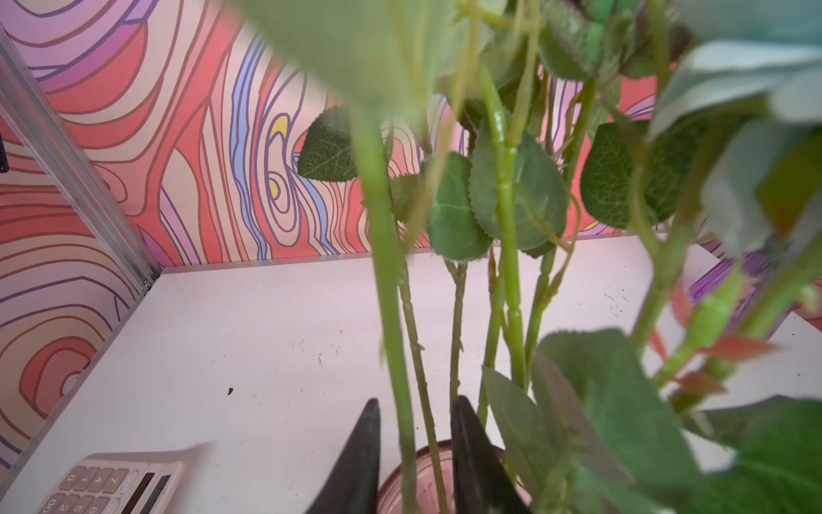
To center the gripper on the calculator at x=112, y=482, go left or right?
A. left
B. right
A. left
If the hand keeps moving straight where it points, how far until the fingertips are level with the calculator at x=112, y=482?
A. 0.048 m
B. 0.101 m
B. 0.101 m
My hand camera: how far up or down to the calculator at x=112, y=482 from my aim?
A. down 0.231 m
B. up 0.231 m
A. down 0.231 m
